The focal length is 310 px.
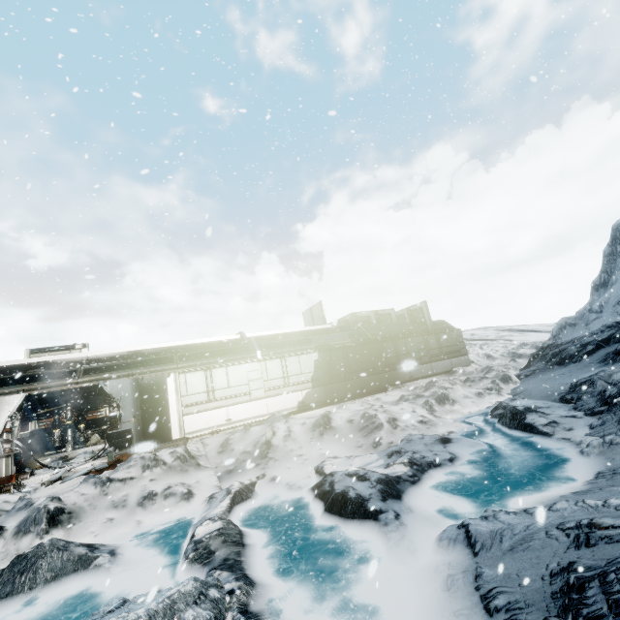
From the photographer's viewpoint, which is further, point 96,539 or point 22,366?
point 22,366

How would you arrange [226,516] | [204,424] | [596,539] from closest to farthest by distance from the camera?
[596,539]
[226,516]
[204,424]

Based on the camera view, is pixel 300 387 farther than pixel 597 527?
Yes

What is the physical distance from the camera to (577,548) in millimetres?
3244

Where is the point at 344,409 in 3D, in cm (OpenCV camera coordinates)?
(151, 436, 1362)

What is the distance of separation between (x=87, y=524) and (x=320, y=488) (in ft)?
17.9

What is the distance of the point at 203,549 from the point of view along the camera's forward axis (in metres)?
5.25

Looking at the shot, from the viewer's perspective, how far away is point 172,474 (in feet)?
29.9

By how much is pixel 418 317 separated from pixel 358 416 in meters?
12.3

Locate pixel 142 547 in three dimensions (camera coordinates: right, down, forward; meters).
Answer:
(-3.42, 4.87, 6.35)

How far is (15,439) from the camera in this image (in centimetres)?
1082

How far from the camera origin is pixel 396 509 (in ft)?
18.2

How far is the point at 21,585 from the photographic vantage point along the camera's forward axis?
5.26m

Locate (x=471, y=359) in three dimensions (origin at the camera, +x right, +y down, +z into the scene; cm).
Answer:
(1198, 371, 2303)

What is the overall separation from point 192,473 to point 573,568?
30.2ft

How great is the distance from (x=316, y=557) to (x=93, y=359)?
1364cm

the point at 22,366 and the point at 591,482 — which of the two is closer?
the point at 591,482

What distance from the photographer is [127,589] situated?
5078mm

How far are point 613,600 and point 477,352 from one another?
3095cm

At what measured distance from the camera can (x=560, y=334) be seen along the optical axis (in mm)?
28078

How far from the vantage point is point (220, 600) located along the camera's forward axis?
385cm

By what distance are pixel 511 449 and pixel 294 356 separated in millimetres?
9721

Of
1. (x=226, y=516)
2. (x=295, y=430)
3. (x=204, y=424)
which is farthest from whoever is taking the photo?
(x=204, y=424)
